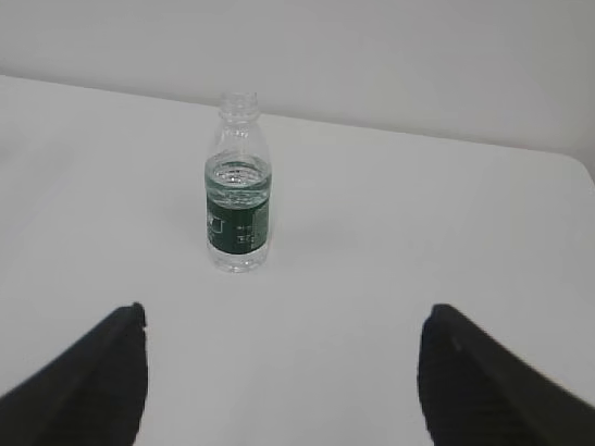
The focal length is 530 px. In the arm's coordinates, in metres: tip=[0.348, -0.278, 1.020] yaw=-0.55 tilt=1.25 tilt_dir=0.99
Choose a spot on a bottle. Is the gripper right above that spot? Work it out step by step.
Bottle: pixel (235, 187)
Going straight down, the gripper lands: below the image
Gap right in the image ≈ -0.016 m
Gap up in the image ≈ 0.276 m
Image right, in the arm's axes = (cos(yaw), sin(yaw)) = (cos(-0.55), sin(-0.55)) = (0.853, -0.523)
Image up, in the arm's axes = (-sin(yaw), cos(yaw)) = (0.523, 0.853)
Move = gap right × image right + gap up × image up = -0.016 × (0.853, -0.523) + 0.276 × (0.523, 0.853) = (0.131, 0.244) m
New position = tip + move = (0.348, -0.278) + (0.131, 0.244) = (0.479, -0.034) m
Length of the move = √(0.131² + 0.244²) = 0.277 m
Lined up (within 0.02 m)? 0.277 ≥ 0.02, so no
